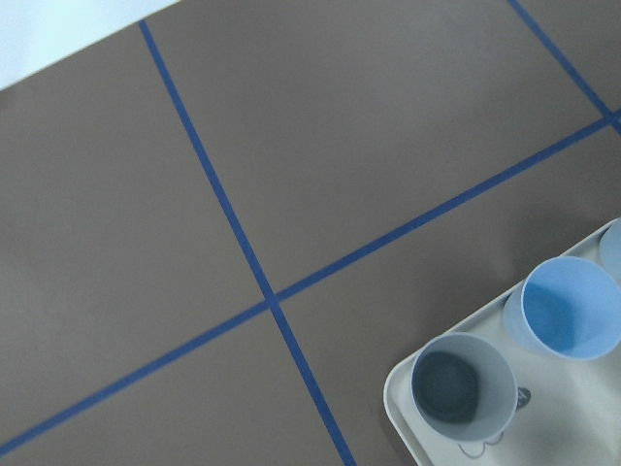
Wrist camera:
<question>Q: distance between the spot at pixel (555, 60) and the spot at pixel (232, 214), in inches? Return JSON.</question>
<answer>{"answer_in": 16}</answer>
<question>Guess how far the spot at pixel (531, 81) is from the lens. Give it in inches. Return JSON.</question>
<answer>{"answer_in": 20}</answer>
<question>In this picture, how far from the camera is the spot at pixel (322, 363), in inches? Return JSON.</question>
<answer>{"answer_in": 17}</answer>
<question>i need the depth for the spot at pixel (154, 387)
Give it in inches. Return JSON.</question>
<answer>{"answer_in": 18}</answer>
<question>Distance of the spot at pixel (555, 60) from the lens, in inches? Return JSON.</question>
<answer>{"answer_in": 20}</answer>
